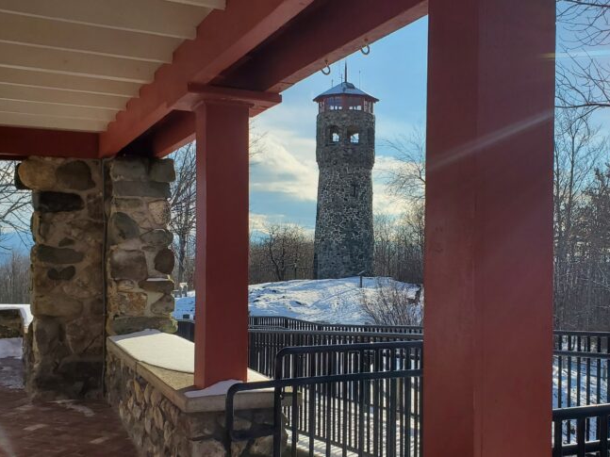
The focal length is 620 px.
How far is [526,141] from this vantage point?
1352 millimetres

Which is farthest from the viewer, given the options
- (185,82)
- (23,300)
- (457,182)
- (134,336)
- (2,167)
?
(23,300)

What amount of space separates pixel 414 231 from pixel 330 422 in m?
16.1

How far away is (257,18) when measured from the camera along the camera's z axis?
2.30 metres

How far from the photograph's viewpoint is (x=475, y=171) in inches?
51.4

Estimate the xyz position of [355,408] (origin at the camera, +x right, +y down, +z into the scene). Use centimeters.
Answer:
(33, 115, 394)

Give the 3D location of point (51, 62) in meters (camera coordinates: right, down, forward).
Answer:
(-1.35, -0.89, 3.45)

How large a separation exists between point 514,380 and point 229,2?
1952 millimetres

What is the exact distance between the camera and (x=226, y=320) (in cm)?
332

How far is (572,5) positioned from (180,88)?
297 inches

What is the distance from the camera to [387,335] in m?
5.53

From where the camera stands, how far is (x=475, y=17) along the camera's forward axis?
130 cm

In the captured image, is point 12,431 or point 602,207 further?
point 602,207

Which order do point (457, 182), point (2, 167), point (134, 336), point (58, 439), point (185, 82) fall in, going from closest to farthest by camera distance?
point (457, 182) < point (185, 82) < point (58, 439) < point (134, 336) < point (2, 167)

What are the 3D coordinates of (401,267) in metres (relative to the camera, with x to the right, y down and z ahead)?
(3.46, 1.39, 22.06)

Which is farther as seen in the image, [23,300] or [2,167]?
[23,300]

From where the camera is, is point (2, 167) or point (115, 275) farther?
point (2, 167)

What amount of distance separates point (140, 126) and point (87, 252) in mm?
2040

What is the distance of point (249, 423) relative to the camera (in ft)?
10.4

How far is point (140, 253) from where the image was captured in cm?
557

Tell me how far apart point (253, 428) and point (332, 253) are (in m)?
22.2

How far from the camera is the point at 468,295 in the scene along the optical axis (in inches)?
51.5

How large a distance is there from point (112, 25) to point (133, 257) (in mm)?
3004
